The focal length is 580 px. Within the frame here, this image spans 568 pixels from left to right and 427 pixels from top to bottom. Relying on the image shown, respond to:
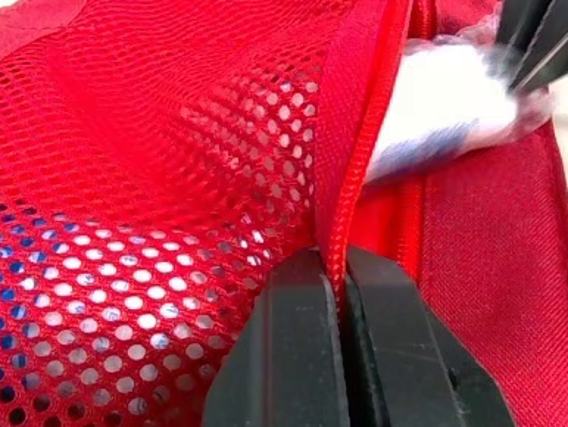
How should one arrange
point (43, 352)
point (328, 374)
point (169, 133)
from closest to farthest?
point (328, 374), point (43, 352), point (169, 133)

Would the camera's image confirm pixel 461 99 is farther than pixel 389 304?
Yes

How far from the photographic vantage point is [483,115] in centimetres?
13.7

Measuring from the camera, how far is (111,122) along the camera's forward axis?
0.129 meters

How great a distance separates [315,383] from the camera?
0.061 m

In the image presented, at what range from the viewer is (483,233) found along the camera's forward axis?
0.130m

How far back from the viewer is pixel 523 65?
134 mm

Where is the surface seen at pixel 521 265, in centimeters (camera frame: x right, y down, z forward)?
(5.2, 1.1, 12.7)

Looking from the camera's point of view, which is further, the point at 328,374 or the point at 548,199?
the point at 548,199

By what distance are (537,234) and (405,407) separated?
0.089 m

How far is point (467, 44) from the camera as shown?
0.470 ft

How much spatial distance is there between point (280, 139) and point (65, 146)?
4.7cm

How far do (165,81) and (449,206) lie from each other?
74mm

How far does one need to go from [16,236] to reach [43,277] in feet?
0.038

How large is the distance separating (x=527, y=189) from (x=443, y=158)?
25 millimetres

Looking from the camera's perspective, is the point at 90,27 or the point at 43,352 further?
the point at 90,27

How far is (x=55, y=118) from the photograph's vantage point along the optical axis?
0.128 metres

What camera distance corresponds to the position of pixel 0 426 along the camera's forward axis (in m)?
0.083

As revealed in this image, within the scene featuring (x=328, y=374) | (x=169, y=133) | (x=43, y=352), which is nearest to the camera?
(x=328, y=374)

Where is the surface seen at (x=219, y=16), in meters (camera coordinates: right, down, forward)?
(-0.018, -0.056, 0.164)

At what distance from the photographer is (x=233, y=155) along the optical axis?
0.377 feet

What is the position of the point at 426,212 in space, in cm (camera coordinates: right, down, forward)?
(3.2, 0.0, 13.0)

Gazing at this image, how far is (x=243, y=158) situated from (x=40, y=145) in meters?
0.044
